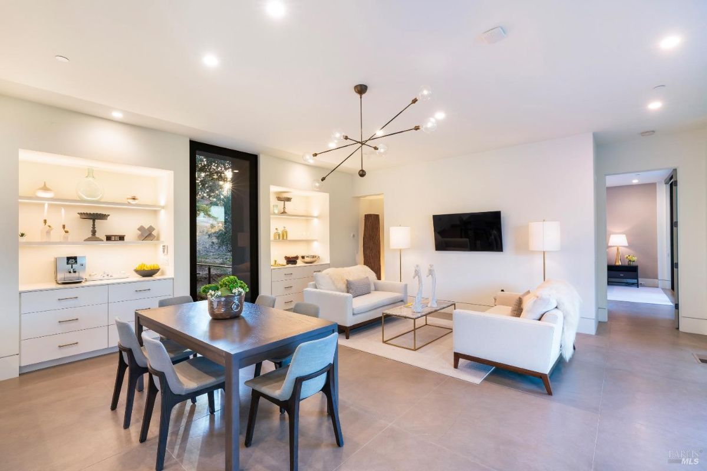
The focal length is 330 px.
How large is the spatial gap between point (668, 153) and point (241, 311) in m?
6.29

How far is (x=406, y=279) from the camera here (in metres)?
6.74

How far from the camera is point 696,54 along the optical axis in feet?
8.81

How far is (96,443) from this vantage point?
2264 millimetres

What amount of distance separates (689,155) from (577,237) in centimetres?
198

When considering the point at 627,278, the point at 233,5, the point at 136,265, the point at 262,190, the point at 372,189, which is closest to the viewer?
the point at 233,5

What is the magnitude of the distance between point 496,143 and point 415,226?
2126 millimetres

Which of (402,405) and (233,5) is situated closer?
(233,5)

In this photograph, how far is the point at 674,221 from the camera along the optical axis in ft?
16.8

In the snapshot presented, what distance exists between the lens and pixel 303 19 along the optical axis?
2229 mm

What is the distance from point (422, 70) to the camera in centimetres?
292

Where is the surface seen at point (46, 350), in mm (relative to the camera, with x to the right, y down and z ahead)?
(-3293, 1231, 3523)

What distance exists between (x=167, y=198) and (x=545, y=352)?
4.94 meters

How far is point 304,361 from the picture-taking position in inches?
75.2

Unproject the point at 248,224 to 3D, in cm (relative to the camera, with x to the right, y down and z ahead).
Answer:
(-183, -20, 571)

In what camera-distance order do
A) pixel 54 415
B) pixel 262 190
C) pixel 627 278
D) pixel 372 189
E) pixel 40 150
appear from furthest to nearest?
pixel 627 278 → pixel 372 189 → pixel 262 190 → pixel 40 150 → pixel 54 415

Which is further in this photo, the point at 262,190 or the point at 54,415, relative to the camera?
the point at 262,190

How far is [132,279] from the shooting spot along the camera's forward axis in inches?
163

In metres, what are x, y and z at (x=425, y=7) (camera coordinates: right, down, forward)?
(0.46, -1.47, 2.12)

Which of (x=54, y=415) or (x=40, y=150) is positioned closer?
(x=54, y=415)

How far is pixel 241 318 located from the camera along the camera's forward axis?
104 inches

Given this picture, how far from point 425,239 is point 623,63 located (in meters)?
4.06

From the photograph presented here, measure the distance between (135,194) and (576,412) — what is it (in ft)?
18.6
